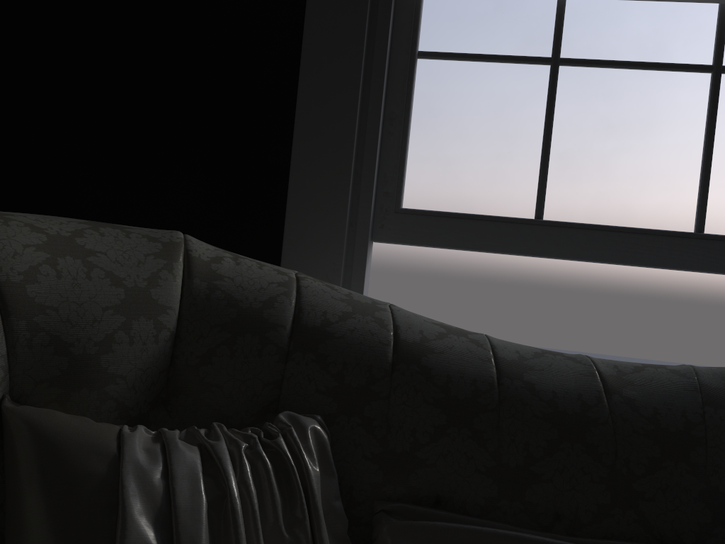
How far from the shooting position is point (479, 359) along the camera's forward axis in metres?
1.24

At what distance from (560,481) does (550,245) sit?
80 centimetres

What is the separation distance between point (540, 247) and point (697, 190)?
0.45 m

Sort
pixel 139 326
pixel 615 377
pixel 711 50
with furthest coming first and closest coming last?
pixel 711 50, pixel 615 377, pixel 139 326

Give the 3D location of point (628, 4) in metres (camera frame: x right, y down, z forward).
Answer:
(0.74, -0.78, 1.74)

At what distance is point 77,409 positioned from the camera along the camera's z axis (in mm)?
1011

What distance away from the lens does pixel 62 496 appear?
0.84 metres

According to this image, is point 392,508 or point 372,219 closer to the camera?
point 392,508

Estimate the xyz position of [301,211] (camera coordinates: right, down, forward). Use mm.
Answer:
(-170, -206, 1767)

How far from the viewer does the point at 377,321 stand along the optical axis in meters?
1.27

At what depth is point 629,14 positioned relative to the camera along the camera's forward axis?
1743mm

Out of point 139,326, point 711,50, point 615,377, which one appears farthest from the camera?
point 711,50

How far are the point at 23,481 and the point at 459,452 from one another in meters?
0.70

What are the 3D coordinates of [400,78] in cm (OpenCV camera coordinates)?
(11, -59, 181)

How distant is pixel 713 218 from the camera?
5.62ft

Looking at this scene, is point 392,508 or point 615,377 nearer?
point 392,508

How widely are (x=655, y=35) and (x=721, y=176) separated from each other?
0.43 meters

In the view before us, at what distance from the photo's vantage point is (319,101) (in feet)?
5.77

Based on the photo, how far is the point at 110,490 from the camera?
2.81 ft

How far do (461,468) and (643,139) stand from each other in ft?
3.68

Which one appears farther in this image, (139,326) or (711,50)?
(711,50)

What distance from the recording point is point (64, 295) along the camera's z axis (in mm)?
1016

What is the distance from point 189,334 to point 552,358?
2.37 ft
